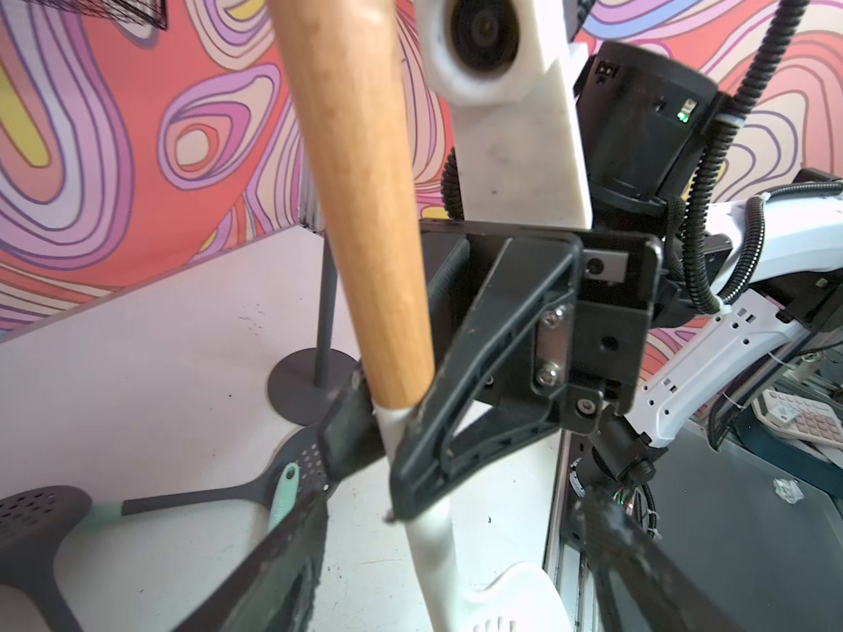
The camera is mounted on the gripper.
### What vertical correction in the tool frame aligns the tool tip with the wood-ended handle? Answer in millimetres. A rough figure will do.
97 mm up

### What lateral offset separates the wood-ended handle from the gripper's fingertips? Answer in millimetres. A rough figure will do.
17 mm left

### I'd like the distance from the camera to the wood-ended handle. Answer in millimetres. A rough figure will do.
50 mm

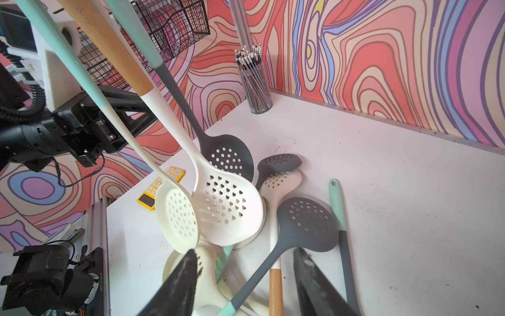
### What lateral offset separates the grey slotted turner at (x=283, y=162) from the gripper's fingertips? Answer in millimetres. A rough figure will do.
82 mm right

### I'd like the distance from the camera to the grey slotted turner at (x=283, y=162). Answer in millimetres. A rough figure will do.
384 mm

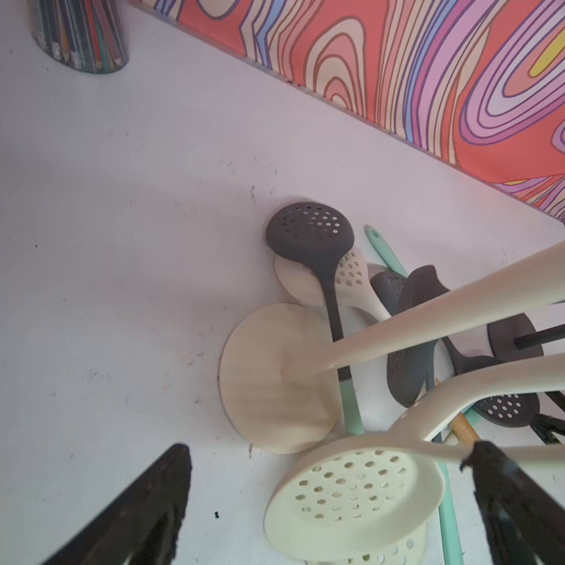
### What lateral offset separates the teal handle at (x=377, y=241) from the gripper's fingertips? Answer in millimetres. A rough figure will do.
68 mm right

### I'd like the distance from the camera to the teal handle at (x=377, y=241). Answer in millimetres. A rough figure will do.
455 mm

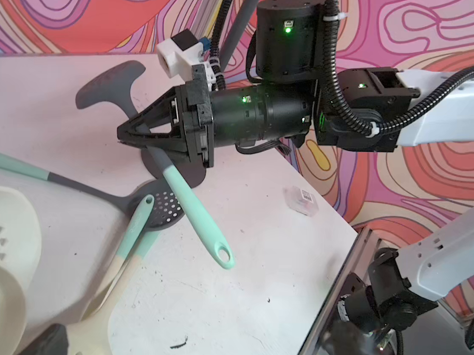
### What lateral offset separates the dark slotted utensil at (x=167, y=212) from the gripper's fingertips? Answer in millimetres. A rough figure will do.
49 mm left

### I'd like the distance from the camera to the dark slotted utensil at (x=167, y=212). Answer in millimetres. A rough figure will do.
448 mm

